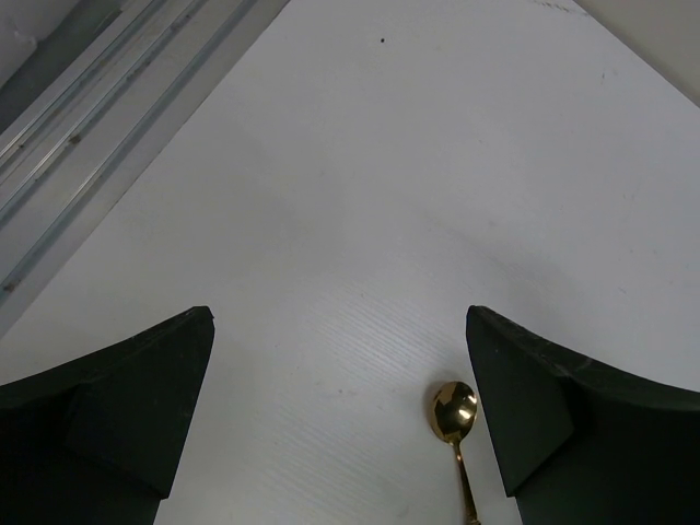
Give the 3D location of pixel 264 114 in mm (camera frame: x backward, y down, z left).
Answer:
(-330, -119, 69)

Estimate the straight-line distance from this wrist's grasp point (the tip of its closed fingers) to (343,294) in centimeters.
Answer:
17.0

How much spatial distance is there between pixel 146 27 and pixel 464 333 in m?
0.355

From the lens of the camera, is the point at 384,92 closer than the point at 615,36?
Yes

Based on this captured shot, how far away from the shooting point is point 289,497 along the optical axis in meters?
0.280

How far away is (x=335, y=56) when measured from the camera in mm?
360

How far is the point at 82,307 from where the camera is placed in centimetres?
26.6

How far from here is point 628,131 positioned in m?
0.453

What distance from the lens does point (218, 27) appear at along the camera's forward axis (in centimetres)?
35.0

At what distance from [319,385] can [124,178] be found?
0.201 metres

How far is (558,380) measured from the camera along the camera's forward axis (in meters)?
0.083

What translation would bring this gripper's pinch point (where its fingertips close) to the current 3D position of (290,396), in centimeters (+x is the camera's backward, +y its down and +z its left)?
(-14.4, 7.1, 3.7)

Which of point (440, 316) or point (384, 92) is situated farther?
point (384, 92)

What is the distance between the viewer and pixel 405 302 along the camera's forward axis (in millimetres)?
333

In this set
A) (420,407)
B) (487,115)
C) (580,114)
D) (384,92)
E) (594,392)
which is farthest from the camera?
(580,114)

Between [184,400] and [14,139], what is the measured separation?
302 millimetres

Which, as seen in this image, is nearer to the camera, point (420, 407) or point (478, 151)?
point (420, 407)

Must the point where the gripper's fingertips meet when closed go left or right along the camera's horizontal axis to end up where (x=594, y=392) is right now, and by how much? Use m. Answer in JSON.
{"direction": "right", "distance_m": 0.048}

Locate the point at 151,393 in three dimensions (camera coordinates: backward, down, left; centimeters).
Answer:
(-10.6, 3.1, 5.0)

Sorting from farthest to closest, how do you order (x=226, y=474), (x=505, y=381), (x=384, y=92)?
(x=384, y=92) → (x=226, y=474) → (x=505, y=381)

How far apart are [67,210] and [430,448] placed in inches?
12.06

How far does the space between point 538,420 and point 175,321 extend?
0.101m

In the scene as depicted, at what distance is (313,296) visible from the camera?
1.024 feet

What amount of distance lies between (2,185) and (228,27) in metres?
0.206

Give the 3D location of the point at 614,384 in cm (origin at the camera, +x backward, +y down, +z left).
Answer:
(-7.8, 2.1, -4.8)

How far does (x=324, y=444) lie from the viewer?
29.4cm

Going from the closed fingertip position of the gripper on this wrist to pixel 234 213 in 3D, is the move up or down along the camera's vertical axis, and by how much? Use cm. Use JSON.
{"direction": "up", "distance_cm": 5.6}
